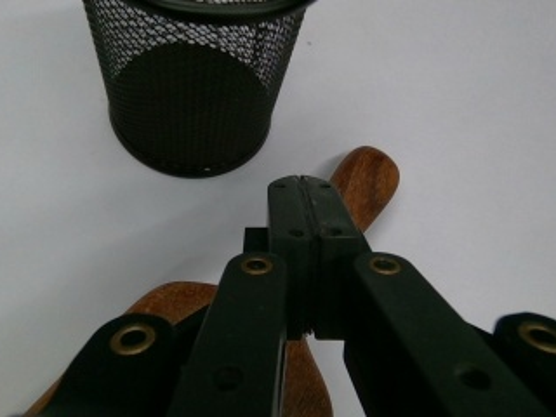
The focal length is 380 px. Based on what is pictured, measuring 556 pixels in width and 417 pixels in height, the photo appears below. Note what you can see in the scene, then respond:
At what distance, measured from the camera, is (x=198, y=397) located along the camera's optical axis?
0.047 m

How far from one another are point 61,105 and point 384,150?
6.82 inches

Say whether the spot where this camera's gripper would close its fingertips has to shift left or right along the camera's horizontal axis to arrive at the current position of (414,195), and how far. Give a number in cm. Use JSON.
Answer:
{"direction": "right", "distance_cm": 6.7}

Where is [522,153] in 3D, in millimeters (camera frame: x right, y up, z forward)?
(156, 35, 242)

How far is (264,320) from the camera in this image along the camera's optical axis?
2.32 inches

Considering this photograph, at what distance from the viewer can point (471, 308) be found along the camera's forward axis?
0.624ft

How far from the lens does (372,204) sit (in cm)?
17.3

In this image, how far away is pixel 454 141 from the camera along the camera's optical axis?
233 mm

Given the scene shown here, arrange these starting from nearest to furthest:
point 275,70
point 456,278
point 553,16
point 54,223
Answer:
point 275,70
point 54,223
point 456,278
point 553,16

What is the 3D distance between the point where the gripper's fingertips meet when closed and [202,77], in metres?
0.058

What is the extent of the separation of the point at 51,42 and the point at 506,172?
0.272m

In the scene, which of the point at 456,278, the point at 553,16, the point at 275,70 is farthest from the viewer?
the point at 553,16

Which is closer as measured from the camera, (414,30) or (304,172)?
(304,172)

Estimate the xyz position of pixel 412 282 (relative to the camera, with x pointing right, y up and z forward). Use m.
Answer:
(0.024, -0.013, 0.069)

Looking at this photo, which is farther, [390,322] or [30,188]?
[30,188]

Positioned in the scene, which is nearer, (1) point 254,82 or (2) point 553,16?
(1) point 254,82

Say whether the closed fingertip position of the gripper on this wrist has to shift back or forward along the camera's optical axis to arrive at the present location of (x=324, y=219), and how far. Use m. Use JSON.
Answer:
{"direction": "back", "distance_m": 0.029}

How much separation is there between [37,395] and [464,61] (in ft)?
1.013

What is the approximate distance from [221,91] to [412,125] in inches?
5.55

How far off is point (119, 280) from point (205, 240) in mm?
40

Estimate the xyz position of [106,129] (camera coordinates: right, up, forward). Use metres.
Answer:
(-0.085, 0.039, 0.185)

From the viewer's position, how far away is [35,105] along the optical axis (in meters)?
0.182

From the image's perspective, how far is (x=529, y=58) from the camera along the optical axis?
28.5cm

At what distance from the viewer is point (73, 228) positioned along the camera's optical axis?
163mm

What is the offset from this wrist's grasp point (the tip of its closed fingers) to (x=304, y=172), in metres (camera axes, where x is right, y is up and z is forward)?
(0.006, 0.021, 0.089)

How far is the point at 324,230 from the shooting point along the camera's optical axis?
0.079m

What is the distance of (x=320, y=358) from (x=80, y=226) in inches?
4.71
